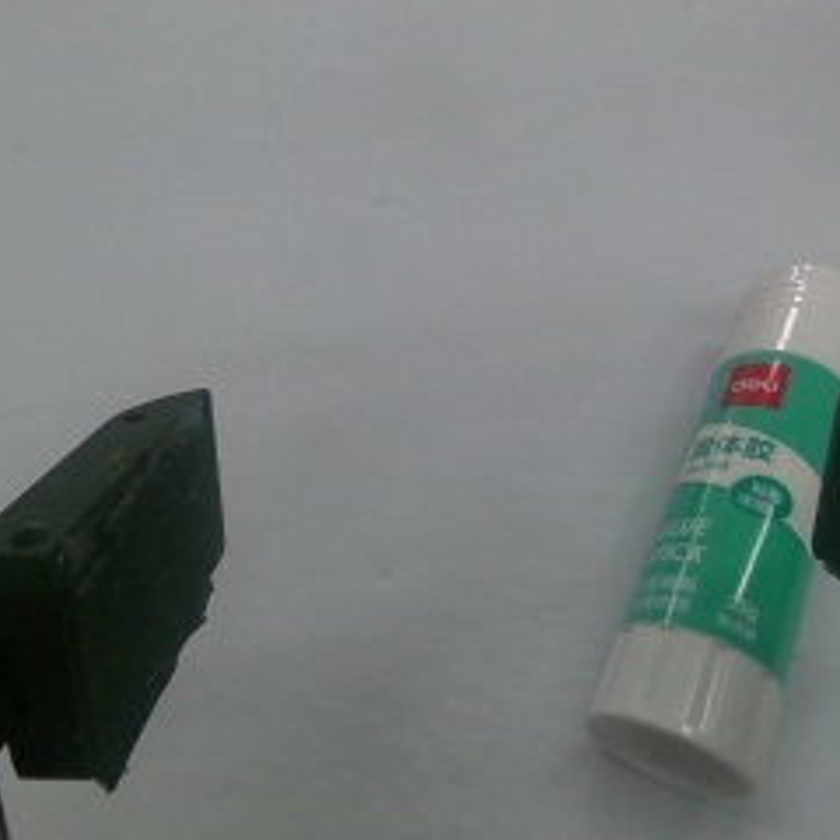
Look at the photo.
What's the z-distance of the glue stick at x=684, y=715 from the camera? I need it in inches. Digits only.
3.9

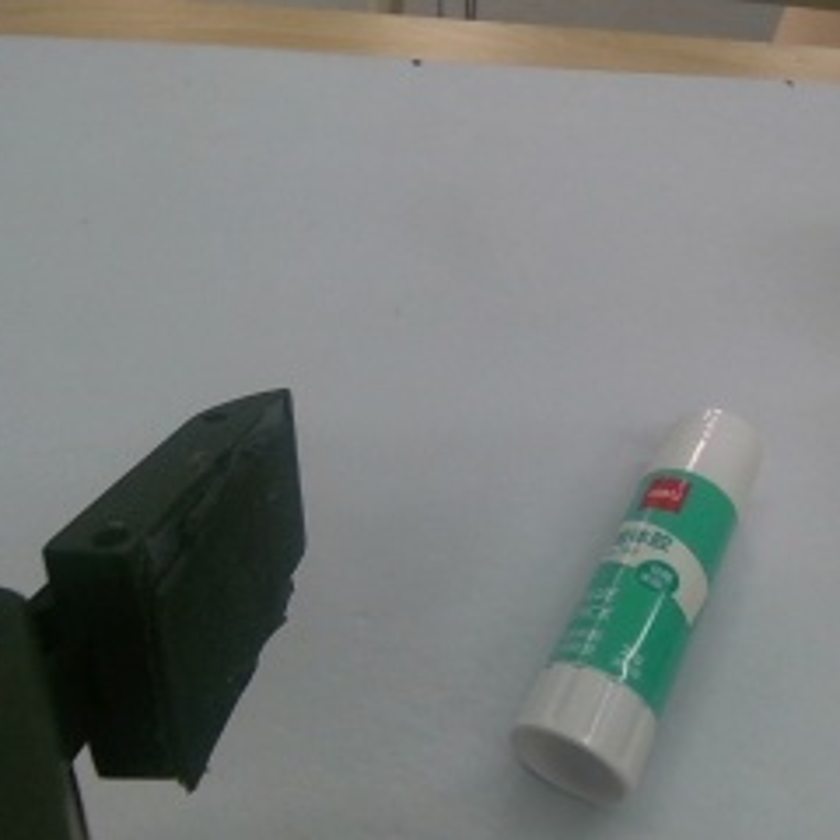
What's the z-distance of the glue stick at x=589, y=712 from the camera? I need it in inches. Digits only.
5.4

